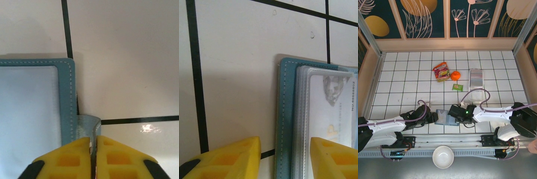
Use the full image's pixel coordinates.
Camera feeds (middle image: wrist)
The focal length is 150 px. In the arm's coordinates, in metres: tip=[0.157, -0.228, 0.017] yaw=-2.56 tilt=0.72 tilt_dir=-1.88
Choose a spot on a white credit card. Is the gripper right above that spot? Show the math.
White credit card: at (333, 108)
Going straight down, the gripper lands at: (279, 141)
Gap right in the picture ≈ 0.043 m
Gap up in the picture ≈ 0.020 m
Picture right, in the arm's axes = (cos(yaw), sin(yaw)) = (cos(-2.56), sin(-2.56)) = (-0.836, -0.549)
Picture up, in the arm's axes = (-sin(yaw), cos(yaw)) = (0.549, -0.836)
Move = gap right * picture right + gap up * picture up = 0.043 * (-0.836, -0.549) + 0.020 * (0.549, -0.836) = (-0.025, -0.040) m
Goal = tip + move = (0.157, -0.228) + (-0.025, -0.040) = (0.132, -0.268) m
Distance to move = sqrt((-0.025)^2 + (-0.040)^2) = 0.047 m
Lined up (within 0.02 m)? 0.047 >= 0.02, so no
